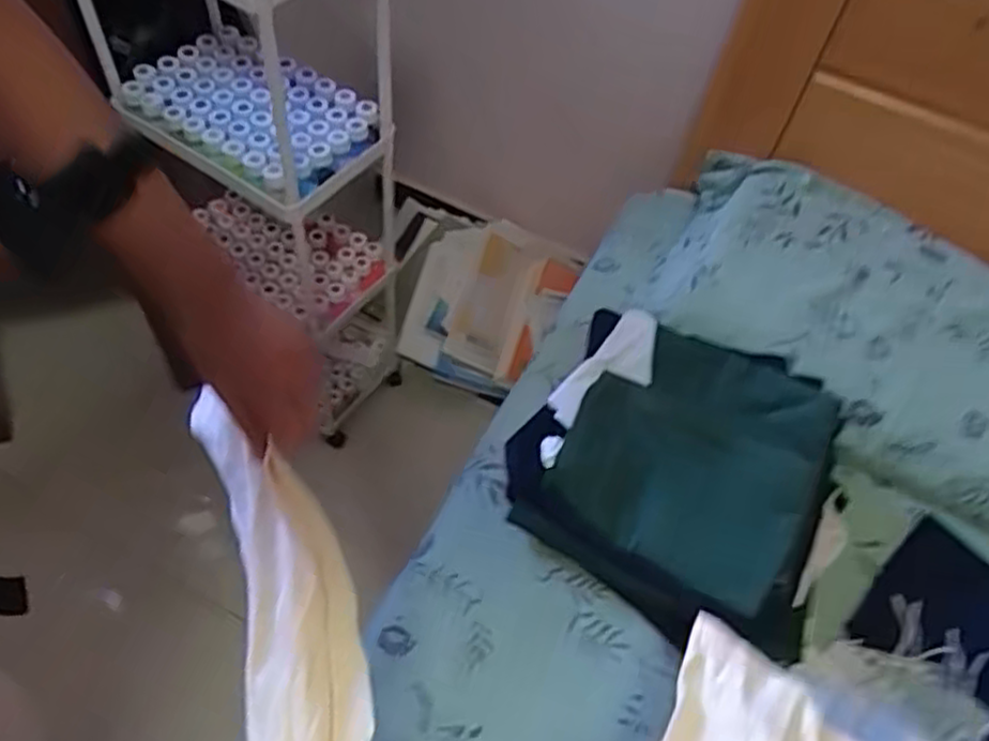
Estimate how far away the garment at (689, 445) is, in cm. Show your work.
Edges: (546, 402), (810, 545)
Physical span ≈ 31.5 cm
Apparent span = √((810 − 546)² + (545 − 402)²) = 300 px
Focal length ≈ 780 px
Distance from the camera = focal length × physical span / apparent span = 780 × 31.5 / 300 = 81.9 cm
